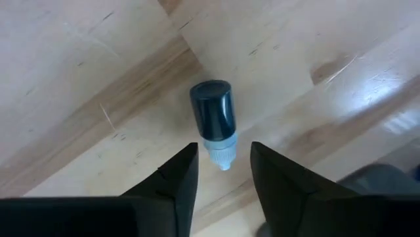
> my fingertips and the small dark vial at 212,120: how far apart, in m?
0.026
